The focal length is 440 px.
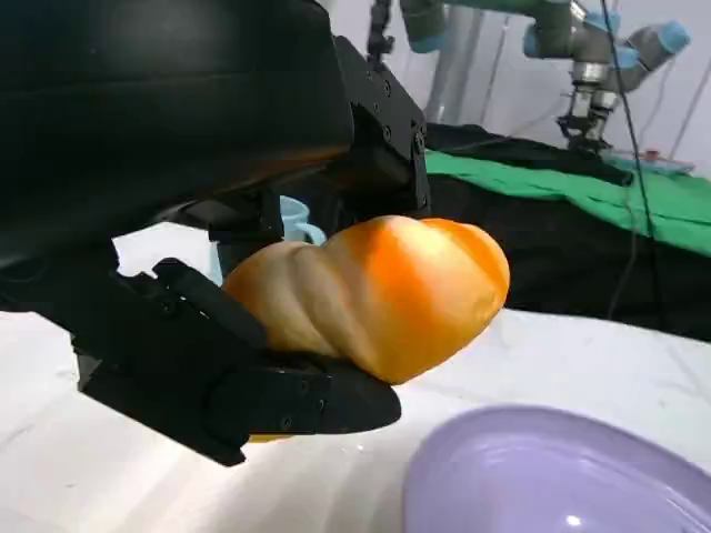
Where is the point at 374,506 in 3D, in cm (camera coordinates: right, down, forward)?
(0.7, 12.1, 21.9)

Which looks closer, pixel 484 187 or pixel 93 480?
pixel 93 480

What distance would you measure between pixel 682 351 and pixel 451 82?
119.9 cm

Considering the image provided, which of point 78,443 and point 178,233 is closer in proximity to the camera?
point 78,443

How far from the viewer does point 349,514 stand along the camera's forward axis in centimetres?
21.3

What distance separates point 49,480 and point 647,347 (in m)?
0.50

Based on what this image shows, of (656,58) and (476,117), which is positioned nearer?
(656,58)

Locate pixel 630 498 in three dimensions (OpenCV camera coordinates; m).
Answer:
(0.149, 0.128, 0.239)

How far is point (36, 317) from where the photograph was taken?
1.049 ft

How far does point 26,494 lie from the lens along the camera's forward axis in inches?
7.70

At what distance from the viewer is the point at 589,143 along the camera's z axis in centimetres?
107.3

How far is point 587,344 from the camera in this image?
0.43 metres

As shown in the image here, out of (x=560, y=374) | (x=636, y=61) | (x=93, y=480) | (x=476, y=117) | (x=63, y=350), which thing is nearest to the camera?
(x=93, y=480)

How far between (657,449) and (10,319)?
437mm

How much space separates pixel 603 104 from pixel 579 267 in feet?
1.94

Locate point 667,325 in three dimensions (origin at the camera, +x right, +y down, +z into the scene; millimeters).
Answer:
(449, 85, 636)

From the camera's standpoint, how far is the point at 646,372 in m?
0.40

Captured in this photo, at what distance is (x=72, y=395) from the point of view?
255mm

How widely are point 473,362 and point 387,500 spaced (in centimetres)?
16.8

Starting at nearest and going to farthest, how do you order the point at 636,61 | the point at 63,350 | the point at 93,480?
the point at 93,480 < the point at 63,350 < the point at 636,61

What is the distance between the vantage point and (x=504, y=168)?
0.82m

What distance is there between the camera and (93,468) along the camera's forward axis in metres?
0.21

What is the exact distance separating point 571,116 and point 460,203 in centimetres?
54.9
